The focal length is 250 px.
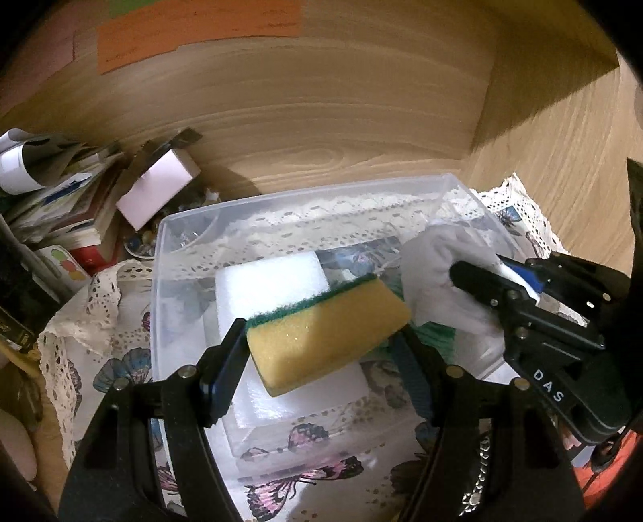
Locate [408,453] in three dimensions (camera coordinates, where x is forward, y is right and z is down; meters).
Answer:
(0.121, 0.059, 0.131)

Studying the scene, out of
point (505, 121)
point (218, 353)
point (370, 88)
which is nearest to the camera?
point (218, 353)

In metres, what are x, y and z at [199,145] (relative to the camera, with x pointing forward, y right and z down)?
(0.220, -0.130, -0.122)

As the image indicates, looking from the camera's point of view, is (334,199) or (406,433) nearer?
(406,433)

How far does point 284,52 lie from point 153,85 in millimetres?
134

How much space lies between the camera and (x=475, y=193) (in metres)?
0.305

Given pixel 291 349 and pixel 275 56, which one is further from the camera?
pixel 275 56

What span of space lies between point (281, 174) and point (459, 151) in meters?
0.308

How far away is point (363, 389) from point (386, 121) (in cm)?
30.3

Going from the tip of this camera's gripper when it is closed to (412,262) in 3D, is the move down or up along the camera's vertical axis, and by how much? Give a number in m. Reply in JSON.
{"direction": "up", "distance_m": 0.033}

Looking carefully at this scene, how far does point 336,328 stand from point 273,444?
0.334 feet

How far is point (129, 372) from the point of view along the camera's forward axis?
13.5 centimetres

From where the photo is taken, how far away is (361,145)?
295 mm

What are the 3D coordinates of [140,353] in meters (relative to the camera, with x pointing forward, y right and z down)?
(0.148, -0.144, 0.075)

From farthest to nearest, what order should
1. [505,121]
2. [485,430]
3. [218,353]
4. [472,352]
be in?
1. [505,121]
2. [472,352]
3. [485,430]
4. [218,353]

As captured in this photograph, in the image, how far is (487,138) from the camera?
1.012 ft

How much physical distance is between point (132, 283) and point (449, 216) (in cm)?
29.9

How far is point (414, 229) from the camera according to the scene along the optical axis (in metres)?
0.266

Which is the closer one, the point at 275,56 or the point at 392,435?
the point at 392,435

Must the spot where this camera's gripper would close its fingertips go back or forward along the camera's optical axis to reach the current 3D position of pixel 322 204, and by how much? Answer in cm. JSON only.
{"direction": "forward", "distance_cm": 5.9}

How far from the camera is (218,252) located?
210 millimetres

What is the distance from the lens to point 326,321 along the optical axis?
0.095 m

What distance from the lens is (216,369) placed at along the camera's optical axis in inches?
2.93

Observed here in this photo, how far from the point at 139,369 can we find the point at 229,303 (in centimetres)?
9.9

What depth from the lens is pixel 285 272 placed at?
0.175 m

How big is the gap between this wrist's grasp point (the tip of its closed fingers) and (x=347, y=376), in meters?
0.036

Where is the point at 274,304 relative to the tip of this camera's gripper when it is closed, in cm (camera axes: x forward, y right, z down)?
(2.8, -3.0, -0.5)
